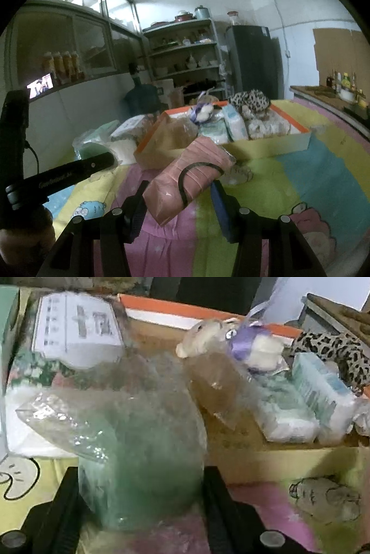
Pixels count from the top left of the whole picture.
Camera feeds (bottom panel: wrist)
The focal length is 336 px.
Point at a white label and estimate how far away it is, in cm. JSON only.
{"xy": [72, 341], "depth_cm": 20.0}
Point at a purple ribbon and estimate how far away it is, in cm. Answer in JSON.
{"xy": [235, 341], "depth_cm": 29.2}
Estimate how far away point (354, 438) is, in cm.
28.8
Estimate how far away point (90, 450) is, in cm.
9.6
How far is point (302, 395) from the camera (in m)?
0.286
